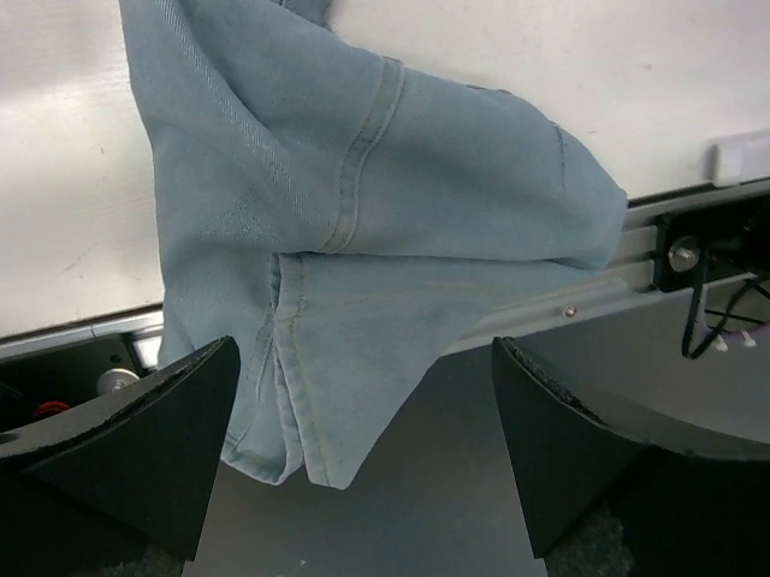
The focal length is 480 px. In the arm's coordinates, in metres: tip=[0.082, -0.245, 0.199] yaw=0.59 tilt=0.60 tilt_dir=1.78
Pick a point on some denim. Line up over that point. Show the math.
Denim: at (359, 203)
Where the gripper would land: (324, 257)
Gap right in the image: about 0.018 m
Gap up in the image: about 0.029 m
Image right, in the arm's axes = (cos(yaw), sin(yaw)) = (cos(0.59), sin(0.59)) = (0.831, 0.556)
Image up, in the arm's axes = (-sin(yaw), cos(yaw)) = (-0.556, 0.831)
Move = gap right * image right + gap up * image up = 0.018 * (0.831, 0.556) + 0.029 * (-0.556, 0.831) = (-0.001, 0.034) m
Target = tip + move = (0.082, -0.245) + (-0.001, 0.034) = (0.081, -0.211) m
Distance to move = sqrt((-0.001)^2 + 0.034^2) = 0.034 m
Lined up to begin with (within 0.02 m)? 0.034 >= 0.02, so no
